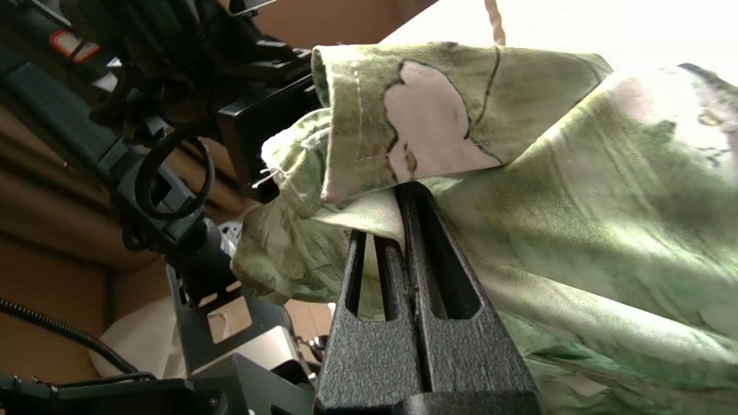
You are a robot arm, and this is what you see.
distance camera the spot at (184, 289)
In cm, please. ~65.3 cm.
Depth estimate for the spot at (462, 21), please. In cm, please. ~70.1 cm.
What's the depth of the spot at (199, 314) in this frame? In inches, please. ~25.0 in.
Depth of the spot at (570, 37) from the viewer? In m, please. ~0.603 m.
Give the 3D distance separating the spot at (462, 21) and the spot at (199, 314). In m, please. ~0.627 m.
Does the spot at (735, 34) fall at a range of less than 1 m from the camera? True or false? True.
